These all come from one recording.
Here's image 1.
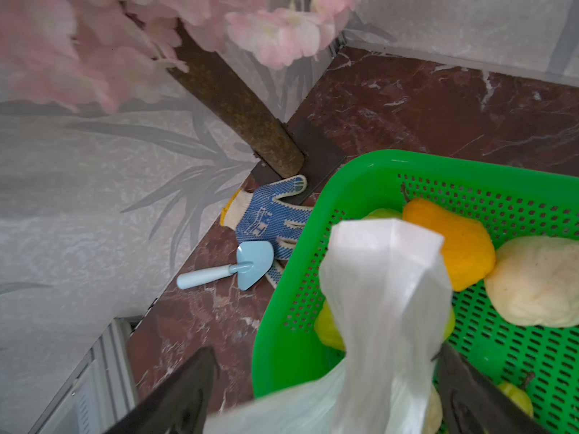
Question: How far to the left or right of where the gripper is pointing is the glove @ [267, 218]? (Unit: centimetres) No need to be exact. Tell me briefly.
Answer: Roughly 10 cm to the left for the glove @ [267, 218].

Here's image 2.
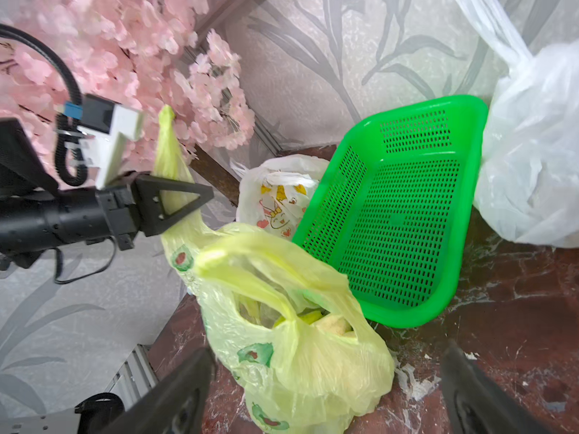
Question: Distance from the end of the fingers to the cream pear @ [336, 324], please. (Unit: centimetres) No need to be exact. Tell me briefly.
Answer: The fingertips are 13 cm from the cream pear @ [336, 324].

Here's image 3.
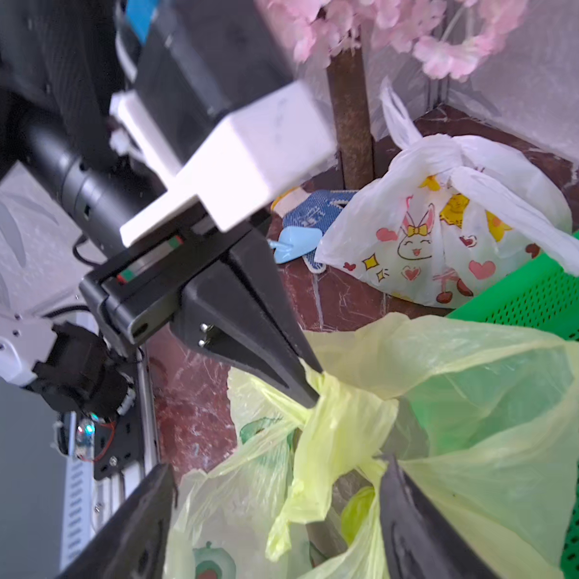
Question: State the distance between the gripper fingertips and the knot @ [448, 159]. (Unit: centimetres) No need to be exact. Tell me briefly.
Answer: The knot @ [448, 159] is 36 cm away.

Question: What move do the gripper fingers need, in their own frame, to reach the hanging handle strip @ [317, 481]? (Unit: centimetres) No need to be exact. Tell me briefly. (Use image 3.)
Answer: 2 cm to the right, 5 cm down and 3 cm forward in the hand's frame.

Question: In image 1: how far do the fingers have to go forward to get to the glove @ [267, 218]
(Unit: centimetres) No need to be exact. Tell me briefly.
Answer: Around 31 cm to go.

